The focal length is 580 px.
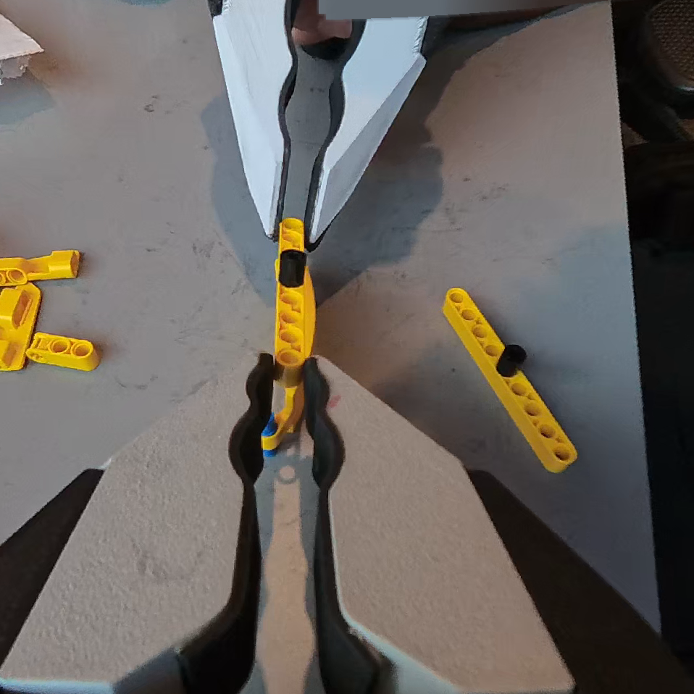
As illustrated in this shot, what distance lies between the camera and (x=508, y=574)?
77 mm

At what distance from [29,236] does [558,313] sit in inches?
8.04

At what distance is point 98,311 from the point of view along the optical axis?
0.21m

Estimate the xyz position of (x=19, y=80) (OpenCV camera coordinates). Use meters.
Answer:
(-0.158, -0.125, 0.282)

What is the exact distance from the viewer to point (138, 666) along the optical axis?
6.0cm

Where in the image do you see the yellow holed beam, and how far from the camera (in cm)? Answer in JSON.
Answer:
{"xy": [292, 315], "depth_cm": 15.5}

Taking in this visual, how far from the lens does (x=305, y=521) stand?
16.9cm

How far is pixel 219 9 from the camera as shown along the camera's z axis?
7.20 inches

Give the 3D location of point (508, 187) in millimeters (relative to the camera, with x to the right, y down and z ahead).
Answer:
(64, -63, 259)

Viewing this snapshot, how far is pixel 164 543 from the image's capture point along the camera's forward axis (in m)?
0.08

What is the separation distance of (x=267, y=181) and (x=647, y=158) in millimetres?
635

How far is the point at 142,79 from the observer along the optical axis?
11.34 inches

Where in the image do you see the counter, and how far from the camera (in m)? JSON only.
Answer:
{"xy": [122, 142], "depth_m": 0.262}

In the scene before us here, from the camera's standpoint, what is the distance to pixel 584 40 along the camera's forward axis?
0.32 m
